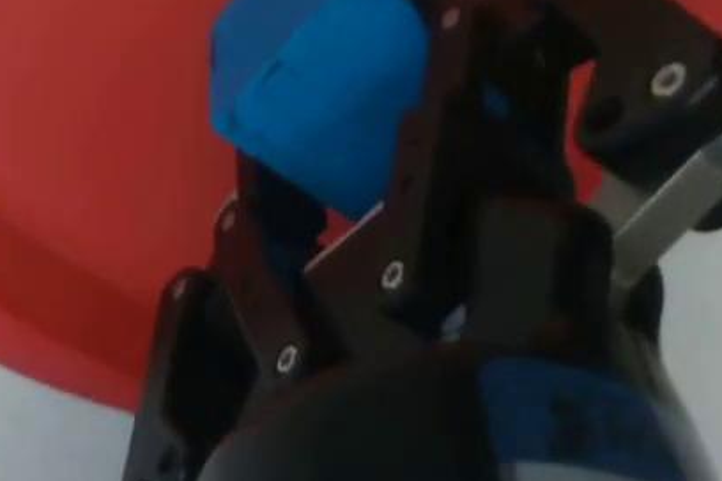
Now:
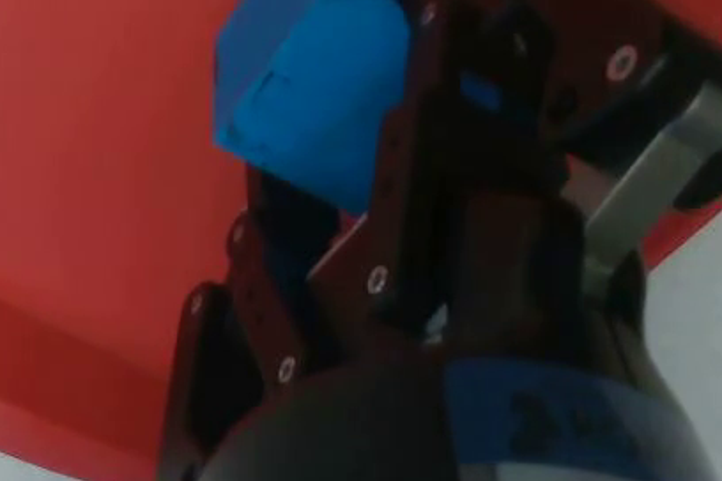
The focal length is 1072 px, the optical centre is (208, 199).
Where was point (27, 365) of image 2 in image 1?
[11, 270]
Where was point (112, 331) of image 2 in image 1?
[94, 246]
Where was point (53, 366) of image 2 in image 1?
[36, 275]
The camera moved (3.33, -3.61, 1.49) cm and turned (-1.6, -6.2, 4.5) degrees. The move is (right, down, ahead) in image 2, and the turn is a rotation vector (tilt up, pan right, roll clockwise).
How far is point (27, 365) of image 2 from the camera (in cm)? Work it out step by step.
In image 1: (11, 270)
Lens distortion: small
With the camera's turn undone = (11, 270) rotated by (1.6, 6.2, -4.5) degrees = (134, 250)
Parallax in y = 250 - 365 = -115 px
Pixels from centre = 250 - 199 = 51 px
Depth = (focal length × move down - pixels from centre × move ahead) / parallax = (1072 × (-3.61) - 51 × 1.49) / (-115) = (-3869.92 - 75.99) / (-115) = -3945.91 / (-115) = 34.3 cm
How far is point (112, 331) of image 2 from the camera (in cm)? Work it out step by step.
In image 1: (94, 246)
Lens distortion: small
With the camera's turn undone = (94, 246) rotated by (1.6, 6.2, -4.5) degrees = (213, 220)
Parallax in y = 220 - 331 = -111 px
Pixels from centre = 220 - 199 = 21 px
Depth = (focal length × move down - pixels from centre × move ahead) / parallax = (1072 × (-3.61) - 21 × 1.49) / (-111) = (-3869.92 - 31.29) / (-111) = -3901.21 / (-111) = 35.1 cm
